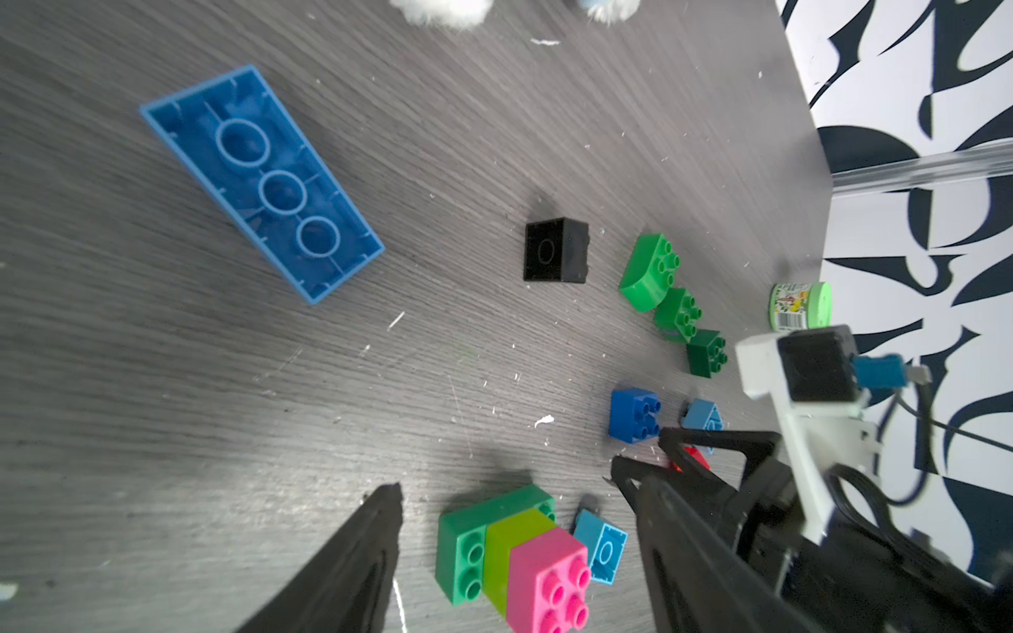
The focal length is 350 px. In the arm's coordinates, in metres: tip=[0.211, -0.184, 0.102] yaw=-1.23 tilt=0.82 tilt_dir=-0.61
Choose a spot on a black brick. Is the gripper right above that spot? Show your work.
Black brick: at (555, 251)
Spot straight below the gripper: (391, 419)
Gap right in the picture ≈ 0.079 m
Gap up in the picture ≈ 0.074 m
Picture right, in the arm's axes = (cos(yaw), sin(yaw)) = (cos(-1.23), sin(-1.23)) = (0.334, -0.942)
Picture up, in the arm's axes = (-sin(yaw), cos(yaw)) = (0.942, 0.334)
Move = gap right × picture right + gap up × picture up = 0.079 × (0.334, -0.942) + 0.074 × (0.942, 0.334) = (0.096, -0.050) m
Target = tip + move = (0.211, -0.184) + (0.096, -0.050) = (0.307, -0.234) m
Length of the move = √(0.096² + (-0.050)²) = 0.108 m
Lined up (within 0.02 m)? 0.108 ≥ 0.02, so no
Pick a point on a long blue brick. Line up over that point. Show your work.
Long blue brick: at (262, 183)
Spot straight below the gripper: (391, 419)
Gap right in the picture ≈ -0.048 m
Gap up in the picture ≈ 0.086 m
Picture right, in the arm's axes = (cos(yaw), sin(yaw)) = (cos(-1.23), sin(-1.23)) = (0.334, -0.942)
Picture up, in the arm's axes = (-sin(yaw), cos(yaw)) = (0.942, 0.334)
Move = gap right × picture right + gap up × picture up = -0.048 × (0.334, -0.942) + 0.086 × (0.942, 0.334) = (0.065, 0.074) m
Target = tip + move = (0.211, -0.184) + (0.065, 0.074) = (0.276, -0.110) m
Length of the move = √(0.065² + 0.074²) = 0.098 m
Lined up already (within 0.02 m)? 0.098 ≥ 0.02, so no
